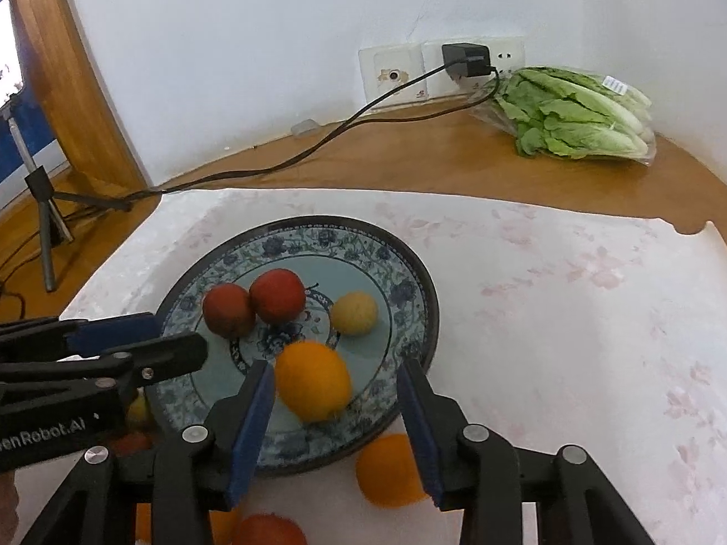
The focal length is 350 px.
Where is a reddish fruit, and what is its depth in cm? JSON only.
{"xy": [276, 291], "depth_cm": 18.3}
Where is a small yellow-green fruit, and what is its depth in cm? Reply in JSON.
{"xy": [354, 312], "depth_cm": 17.3}
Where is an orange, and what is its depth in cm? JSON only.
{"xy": [314, 387], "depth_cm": 13.8}
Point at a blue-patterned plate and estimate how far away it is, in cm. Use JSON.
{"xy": [338, 256], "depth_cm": 22.6}
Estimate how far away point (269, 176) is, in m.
0.359
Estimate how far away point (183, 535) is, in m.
0.044
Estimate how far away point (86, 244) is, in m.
0.372
